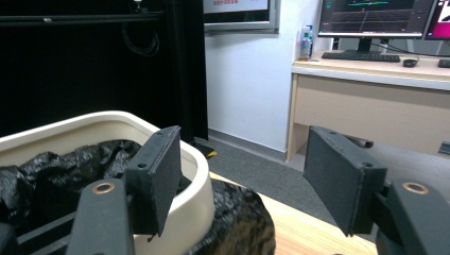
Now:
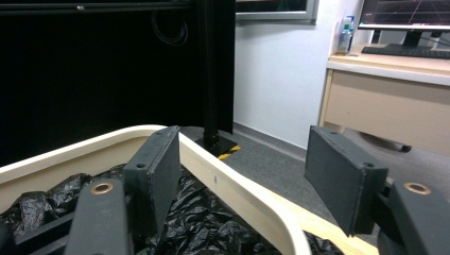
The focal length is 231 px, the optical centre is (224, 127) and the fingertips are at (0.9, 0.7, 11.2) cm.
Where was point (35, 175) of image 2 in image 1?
[8, 152]
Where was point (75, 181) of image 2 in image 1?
[43, 156]
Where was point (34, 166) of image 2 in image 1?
[6, 144]
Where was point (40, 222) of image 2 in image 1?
[14, 187]
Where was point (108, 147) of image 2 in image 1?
[74, 129]
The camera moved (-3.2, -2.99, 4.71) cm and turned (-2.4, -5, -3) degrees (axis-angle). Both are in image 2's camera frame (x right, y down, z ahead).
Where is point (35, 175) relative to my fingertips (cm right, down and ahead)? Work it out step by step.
Match in image 1: (8, 152)
Lens distortion: small
Without the rotation = (8, 152) rotated by (2.4, 5, 3) degrees = (43, 131)
Shift in y = 131 - 175 = -44 px
Pixels from centre = 131 - 127 = 4 px
Depth = (focal length * move down - pixels from centre * move ahead) / shift = (231 * (-2.99) - 4 * 4.71) / (-44) = (-690.69 - 18.84) / (-44) = -709.53 / (-44) = 16.1 cm
Right of the camera = (x - centre x) * depth / focal length = (35 - 224) * 16.1 / 231 = -13.2 cm
Down from the camera = (y - centre y) * depth / focal length = (175 - 127) * 16.1 / 231 = 3.3 cm
From the fingertips = (right, down, depth) - fingertips = (-13.2, 3.3, 16.1) - (0.9, 0.7, 11.2) = (-14.1, 2.6, 4.9) cm
Between the fingers? no
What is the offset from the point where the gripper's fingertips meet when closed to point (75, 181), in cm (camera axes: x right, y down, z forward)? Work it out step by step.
Match in image 1: (43, 156)
Lens distortion: small
Without the rotation = (43, 156) rotated by (2.4, 5, 3) degrees = (73, 136)
Shift in y = 136 - 181 = -45 px
Pixels from centre = 136 - 127 = 9 px
Depth = (focal length * move down - pixels from centre * move ahead) / shift = (231 * (-2.99) - 9 * 4.71) / (-45) = (-690.69 - 42.39) / (-45) = -733.08 / (-45) = 16.3 cm
Right of the camera = (x - centre x) * depth / focal length = (75 - 224) * 16.3 / 231 = -10.5 cm
Down from the camera = (y - centre y) * depth / focal length = (181 - 127) * 16.3 / 231 = 3.8 cm
From the fingertips = (right, down, depth) - fingertips = (-10.5, 3.8, 16.3) - (0.9, 0.7, 11.2) = (-11.4, 3.1, 5.1) cm
Between the fingers? no
